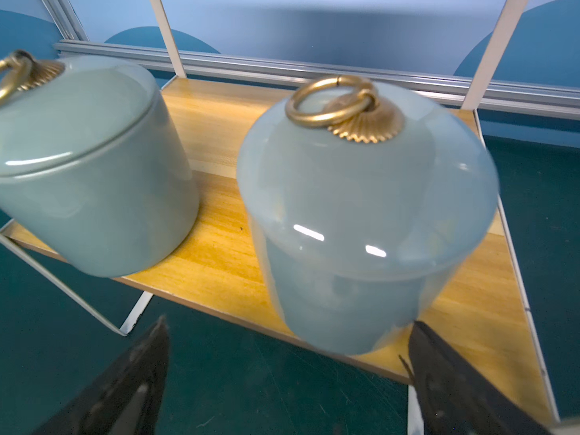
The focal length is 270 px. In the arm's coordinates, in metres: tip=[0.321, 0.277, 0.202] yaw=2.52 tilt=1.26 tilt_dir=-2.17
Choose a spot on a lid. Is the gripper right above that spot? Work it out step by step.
Lid: pixel (325, 184)
Where the gripper would land: (295, 428)
Error right in the image ≈ 0.015 m
Error up in the image ≈ 0.022 m
Image right, in the arm's axes = (cos(yaw), sin(yaw)) = (cos(2.52), sin(2.52)) = (-0.813, 0.582)
Image up, in the arm's axes = (-sin(yaw), cos(yaw)) = (-0.582, -0.813)
Move = error right × image right + error up × image up = 0.015 × (-0.813, 0.582) + 0.022 × (-0.582, -0.813) = (-0.025, -0.009) m
Goal = tip + move = (0.321, 0.277) + (-0.025, -0.009) = (0.296, 0.268) m
Distance to move = √((-0.025)² + (-0.009)²) = 0.027 m
Lined up (within 0.02 m)? 0.027 ≥ 0.02, so no
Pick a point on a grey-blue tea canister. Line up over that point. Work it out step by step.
Grey-blue tea canister: pixel (66, 146)
Where the gripper would land: (295, 428)
Error right in the image ≈ -0.079 m
Error up in the image ≈ 0.049 m
Image right, in the arm's axes = (cos(yaw), sin(yaw)) = (cos(2.52), sin(2.52)) = (-0.813, 0.582)
Image up, in the arm's axes = (-sin(yaw), cos(yaw)) = (-0.582, -0.813)
Move = error right × image right + error up × image up = -0.079 × (-0.813, 0.582) + 0.049 × (-0.582, -0.813) = (0.036, -0.086) m
Goal = tip + move = (0.321, 0.277) + (0.036, -0.086) = (0.357, 0.191) m
Distance to move = √(0.036² + (-0.086)²) = 0.093 m
Lined up to begin with (within 0.02 m)? 0.093 ≥ 0.02, so no
